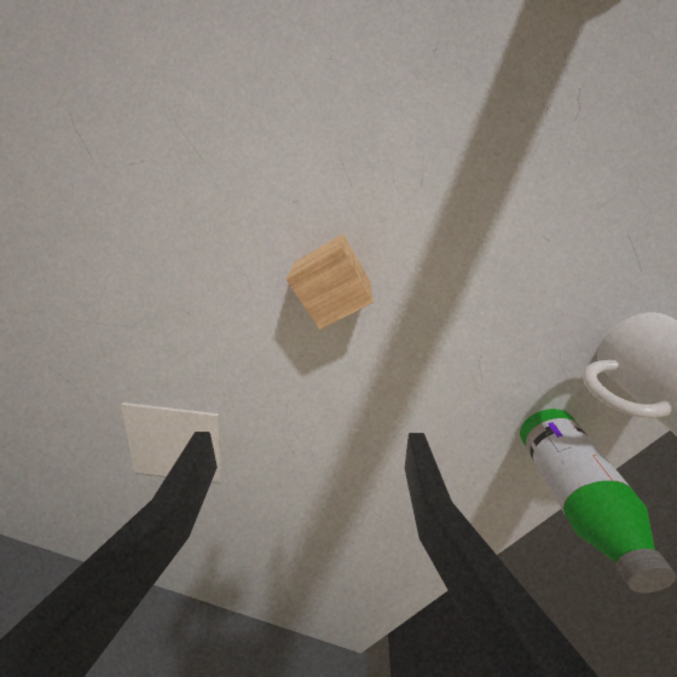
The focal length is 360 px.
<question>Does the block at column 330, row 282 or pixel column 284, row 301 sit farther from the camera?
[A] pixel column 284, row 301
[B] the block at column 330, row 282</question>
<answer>[A] pixel column 284, row 301</answer>
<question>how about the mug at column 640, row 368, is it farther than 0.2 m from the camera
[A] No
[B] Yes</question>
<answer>[B] Yes</answer>
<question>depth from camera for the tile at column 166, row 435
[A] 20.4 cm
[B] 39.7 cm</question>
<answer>[B] 39.7 cm</answer>
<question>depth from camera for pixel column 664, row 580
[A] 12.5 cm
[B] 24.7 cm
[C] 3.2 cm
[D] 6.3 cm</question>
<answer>[B] 24.7 cm</answer>
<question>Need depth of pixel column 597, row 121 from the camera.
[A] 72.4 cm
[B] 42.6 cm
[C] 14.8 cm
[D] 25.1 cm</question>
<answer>[D] 25.1 cm</answer>
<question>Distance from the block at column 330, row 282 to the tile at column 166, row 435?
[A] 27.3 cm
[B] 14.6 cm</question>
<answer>[A] 27.3 cm</answer>
